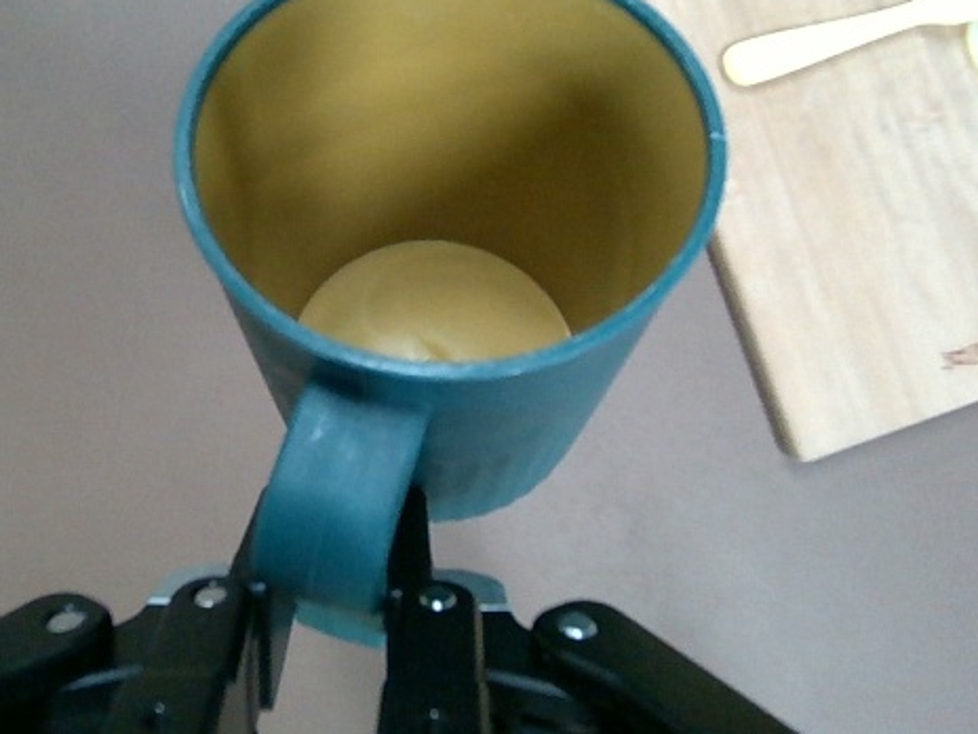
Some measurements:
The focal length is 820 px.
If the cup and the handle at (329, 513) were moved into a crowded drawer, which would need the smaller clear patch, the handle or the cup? The handle
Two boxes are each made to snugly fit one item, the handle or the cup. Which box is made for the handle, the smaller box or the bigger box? The smaller box
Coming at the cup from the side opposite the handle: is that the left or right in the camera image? Right
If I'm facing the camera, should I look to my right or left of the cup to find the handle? Right
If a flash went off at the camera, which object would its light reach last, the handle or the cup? The cup
